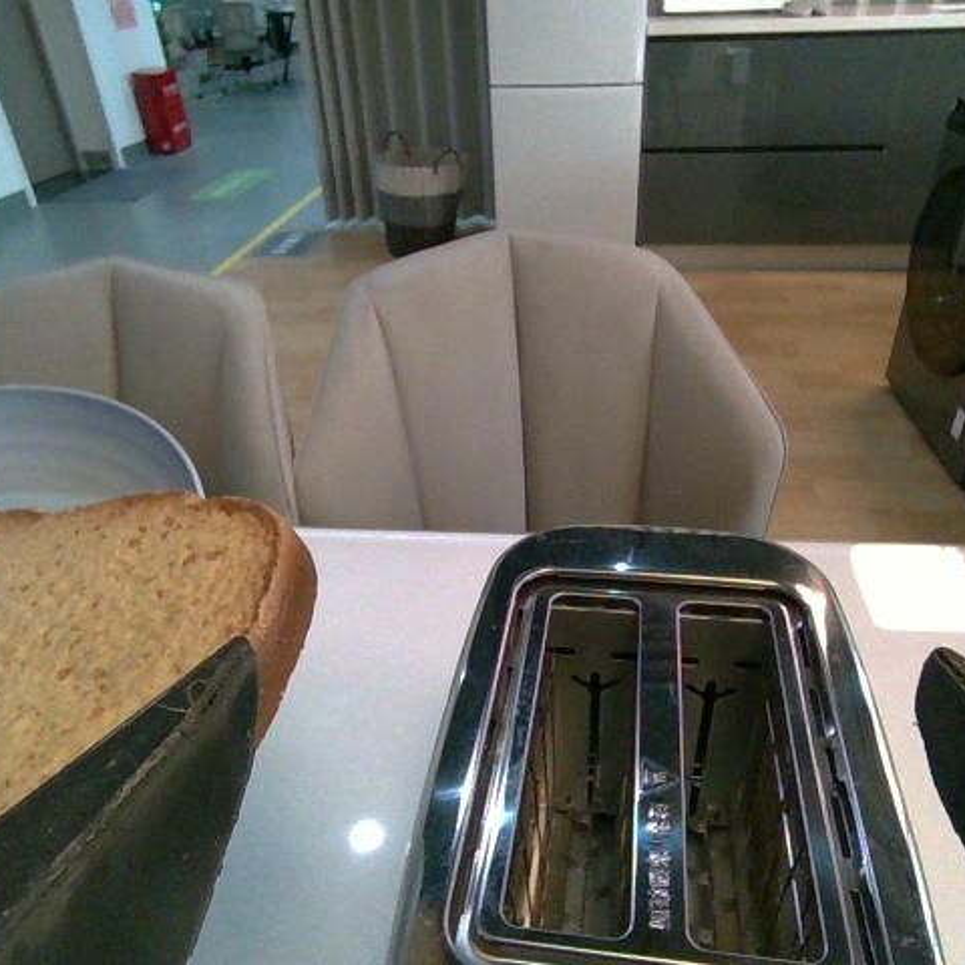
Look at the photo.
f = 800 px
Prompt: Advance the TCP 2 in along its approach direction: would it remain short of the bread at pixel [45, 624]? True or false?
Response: True.

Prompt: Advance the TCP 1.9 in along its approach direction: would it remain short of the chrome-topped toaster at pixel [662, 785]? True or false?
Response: True.

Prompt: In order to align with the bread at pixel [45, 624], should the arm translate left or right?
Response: Left.

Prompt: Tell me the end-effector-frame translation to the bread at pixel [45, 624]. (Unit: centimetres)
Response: You'd move 12.3 cm left, 5.4 cm down and 7.4 cm forward.

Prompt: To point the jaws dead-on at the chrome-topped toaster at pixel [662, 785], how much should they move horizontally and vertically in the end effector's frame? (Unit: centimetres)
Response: Go 3.8 cm right and 14.7 cm down.

